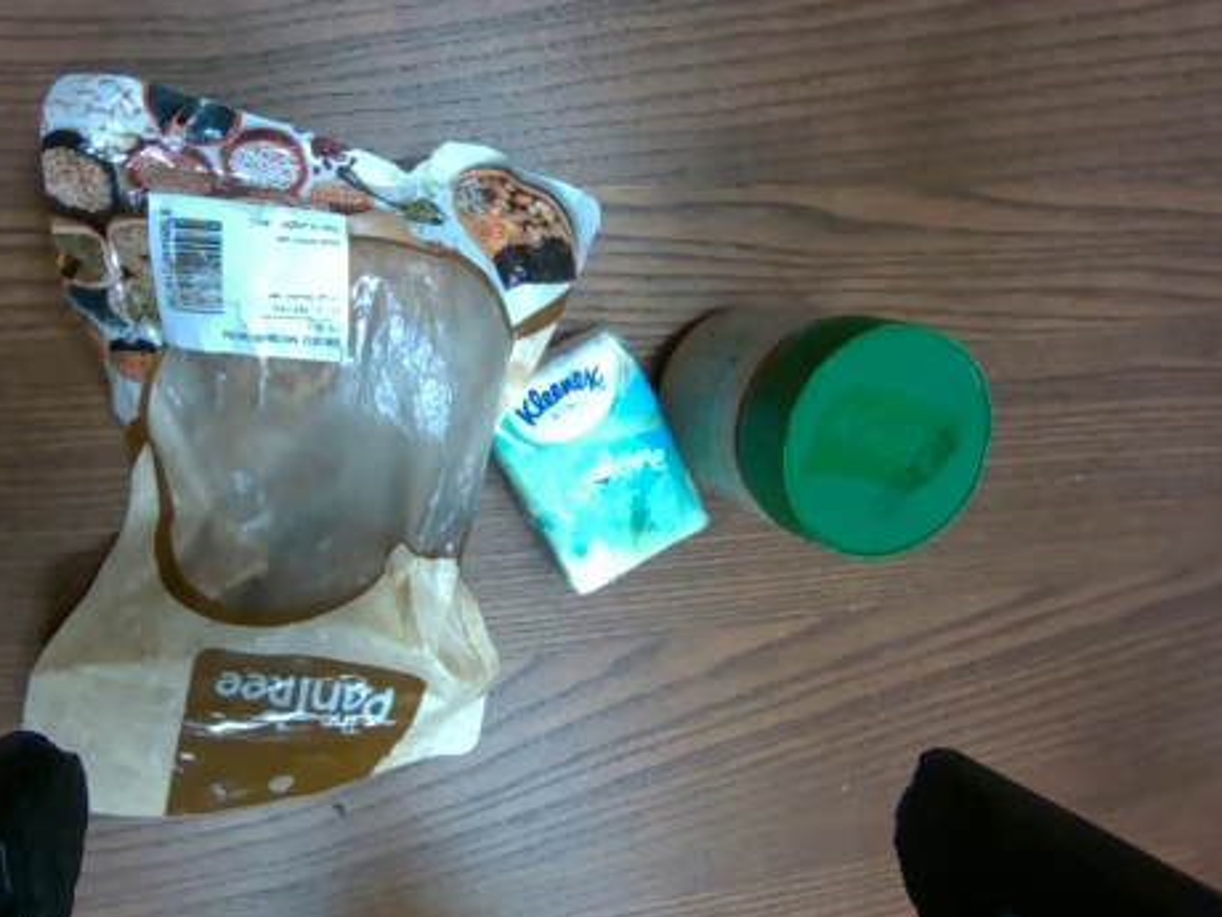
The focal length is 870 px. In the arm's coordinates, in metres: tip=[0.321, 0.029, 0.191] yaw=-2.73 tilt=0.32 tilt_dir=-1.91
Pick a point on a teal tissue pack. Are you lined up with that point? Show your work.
Teal tissue pack: pixel (583, 447)
Where the gripper would land: (358, 476)
Offset right in the picture: about 0.071 m
Offset up in the picture: about 0.004 m
Picture right, in the arm's axes = (cos(yaw), sin(yaw)) = (cos(-2.73), sin(-2.73)) = (-0.916, -0.400)
Picture up, in the arm's axes = (-sin(yaw), cos(yaw)) = (0.400, -0.916)
Move = offset right * picture right + offset up * picture up = 0.071 * (-0.916, -0.400) + 0.004 * (0.400, -0.916) = (-0.063, -0.032) m
Target = tip + move = (0.321, 0.029) + (-0.063, -0.032) = (0.258, -0.003) m
Distance to move = sqrt((-0.063)^2 + (-0.032)^2) = 0.071 m
Lined up (within 0.02 m)? 0.071 >= 0.02, so no
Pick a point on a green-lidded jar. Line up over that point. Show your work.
Green-lidded jar: pixel (832, 421)
Where the gripper would land: (358, 476)
Offset right in the picture: about 0.123 m
Offset up in the picture: about 0.019 m
Picture right, in the arm's axes = (cos(yaw), sin(yaw)) = (cos(-2.73), sin(-2.73)) = (-0.916, -0.400)
Picture up, in the arm's axes = (-sin(yaw), cos(yaw)) = (0.400, -0.916)
Move = offset right * picture right + offset up * picture up = 0.123 * (-0.916, -0.400) + 0.019 * (0.400, -0.916) = (-0.105, -0.067) m
Target = tip + move = (0.321, 0.029) + (-0.105, -0.067) = (0.216, -0.038) m
Distance to move = sqrt((-0.105)^2 + (-0.067)^2) = 0.125 m
Lined up already (within 0.02 m)? 0.125 >= 0.02, so no
